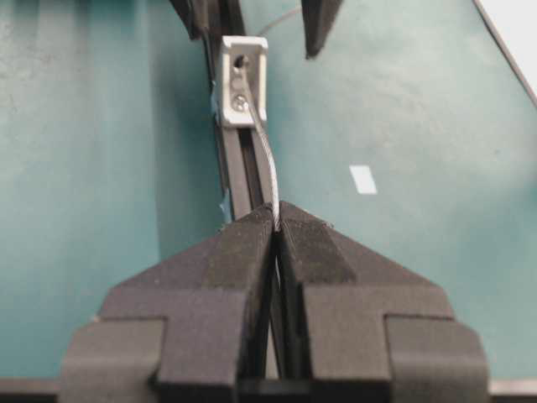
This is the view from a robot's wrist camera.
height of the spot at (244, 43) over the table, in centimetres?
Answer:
6 centimetres
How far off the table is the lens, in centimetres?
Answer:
21 centimetres
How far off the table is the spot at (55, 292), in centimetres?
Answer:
0 centimetres
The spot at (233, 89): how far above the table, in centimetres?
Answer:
4 centimetres
